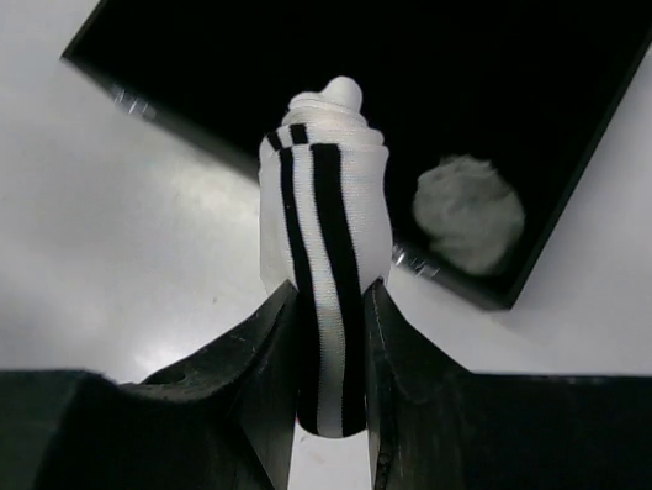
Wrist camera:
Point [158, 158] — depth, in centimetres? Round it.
41 cm.
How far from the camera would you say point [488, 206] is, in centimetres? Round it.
31 cm.
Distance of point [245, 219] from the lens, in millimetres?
389 mm.
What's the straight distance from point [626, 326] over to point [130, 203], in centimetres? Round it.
40 cm.
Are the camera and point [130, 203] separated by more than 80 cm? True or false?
False.
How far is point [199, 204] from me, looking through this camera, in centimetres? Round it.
40 cm.
